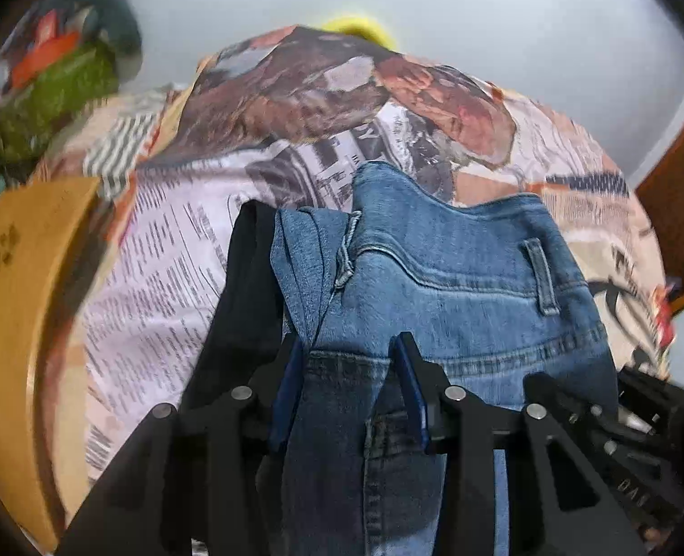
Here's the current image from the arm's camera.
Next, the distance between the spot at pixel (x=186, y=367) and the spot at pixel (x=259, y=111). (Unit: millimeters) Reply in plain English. 215 millimeters or so.
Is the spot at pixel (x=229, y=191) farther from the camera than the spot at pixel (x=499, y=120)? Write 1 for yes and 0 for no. 0
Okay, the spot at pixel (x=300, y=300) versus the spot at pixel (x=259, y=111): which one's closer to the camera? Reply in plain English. Should be the spot at pixel (x=300, y=300).
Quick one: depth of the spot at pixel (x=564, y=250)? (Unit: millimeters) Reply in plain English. Somewhere near 132 millimeters.
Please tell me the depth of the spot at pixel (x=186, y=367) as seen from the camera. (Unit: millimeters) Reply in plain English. 144 millimeters, roughly.
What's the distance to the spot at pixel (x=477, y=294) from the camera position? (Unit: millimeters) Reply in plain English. Roughly 141 millimeters.
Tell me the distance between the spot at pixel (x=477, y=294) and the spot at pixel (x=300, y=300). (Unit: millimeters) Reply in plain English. Somewhere around 95 millimeters.
